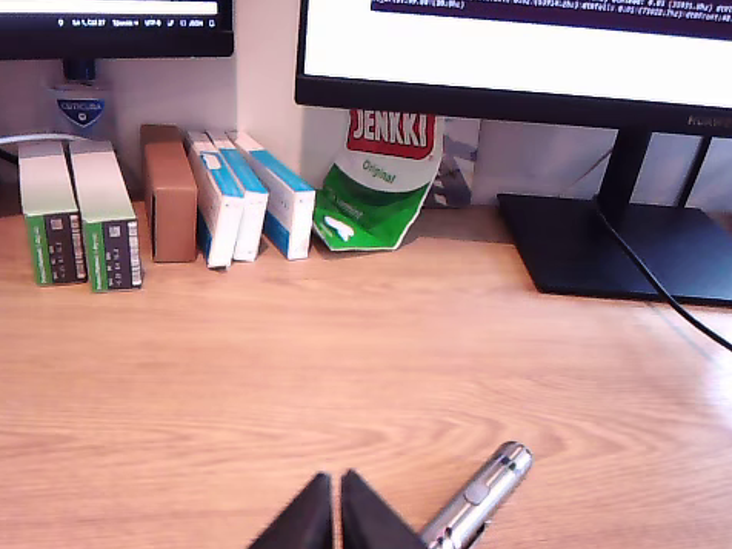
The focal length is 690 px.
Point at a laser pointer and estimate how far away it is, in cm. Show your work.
Pixel: (479, 502)
Endpoints: (461, 487), (494, 512)
Size in pixels = √((494 − 461)² + (512 − 487)²) = 41 px
Real size ≈ 1.7 cm
Depth = focal length × real size / size in pixels = 690 × 1.7 / 41 = 28.6 cm
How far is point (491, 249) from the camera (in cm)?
55.1
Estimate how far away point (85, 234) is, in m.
0.420
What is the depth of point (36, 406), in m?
0.341
